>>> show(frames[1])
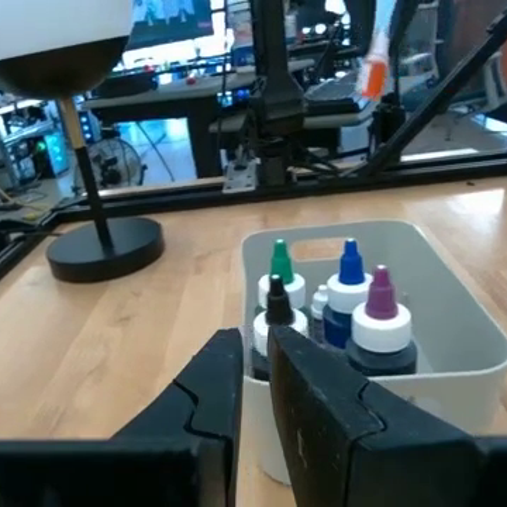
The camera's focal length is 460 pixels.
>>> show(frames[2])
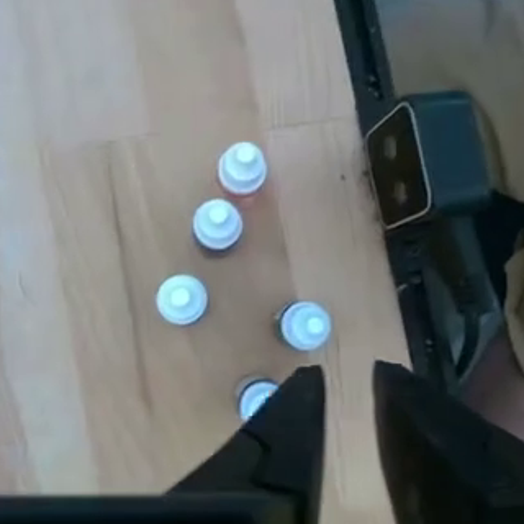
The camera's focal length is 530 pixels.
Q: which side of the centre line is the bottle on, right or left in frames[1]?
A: right
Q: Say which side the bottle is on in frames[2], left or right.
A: left
